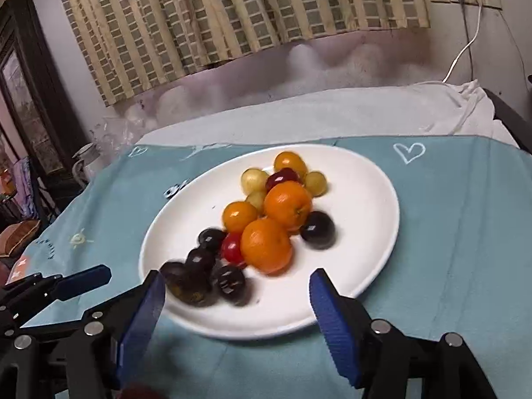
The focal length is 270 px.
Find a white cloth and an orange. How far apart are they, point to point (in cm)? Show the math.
White cloth: at (418, 109), depth ≈ 34.7 cm
Orange: at (265, 244), depth ≈ 20.8 cm
Offset in the image plane ≈ 32.9 cm
Depth offset = 34.7 - 20.8 = 13.9 cm
Distance = √(offset in the image plane² + depth offset²) = √(32.9² + 13.9²) = 35.7 cm
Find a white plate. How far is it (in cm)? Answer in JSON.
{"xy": [360, 201], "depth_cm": 24.7}
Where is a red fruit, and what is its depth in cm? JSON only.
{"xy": [231, 252], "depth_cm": 23.3}
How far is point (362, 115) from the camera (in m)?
0.411
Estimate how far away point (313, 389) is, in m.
0.141
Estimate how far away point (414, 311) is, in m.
0.151
